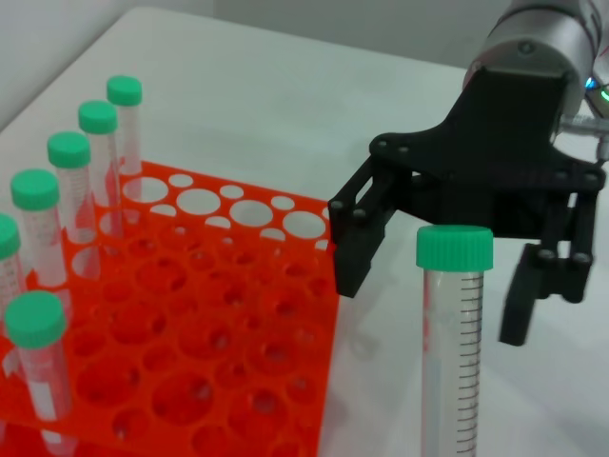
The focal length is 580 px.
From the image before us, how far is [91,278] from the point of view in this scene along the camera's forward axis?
13.61 inches

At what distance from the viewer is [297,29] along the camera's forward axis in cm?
103.0

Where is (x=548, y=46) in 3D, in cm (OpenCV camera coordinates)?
(12.4, -9.2, 29.1)

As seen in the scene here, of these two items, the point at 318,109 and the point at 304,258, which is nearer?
the point at 304,258

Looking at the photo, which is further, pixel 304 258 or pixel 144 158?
pixel 144 158

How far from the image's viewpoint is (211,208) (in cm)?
47.4

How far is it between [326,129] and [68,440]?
401mm

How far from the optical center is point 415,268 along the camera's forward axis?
1.497ft

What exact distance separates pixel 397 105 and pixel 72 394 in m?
0.491

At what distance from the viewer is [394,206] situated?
0.279 m

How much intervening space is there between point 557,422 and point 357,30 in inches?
32.09

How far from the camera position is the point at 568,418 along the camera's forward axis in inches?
14.61

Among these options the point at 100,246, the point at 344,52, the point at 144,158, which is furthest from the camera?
the point at 344,52

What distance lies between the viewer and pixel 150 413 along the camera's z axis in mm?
276

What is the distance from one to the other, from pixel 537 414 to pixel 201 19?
61.2 centimetres

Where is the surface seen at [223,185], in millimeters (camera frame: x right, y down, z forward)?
(-53, -33, 411)

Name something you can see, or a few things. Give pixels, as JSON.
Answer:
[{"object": "cap", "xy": [456, 248]}]

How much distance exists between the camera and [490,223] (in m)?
0.257
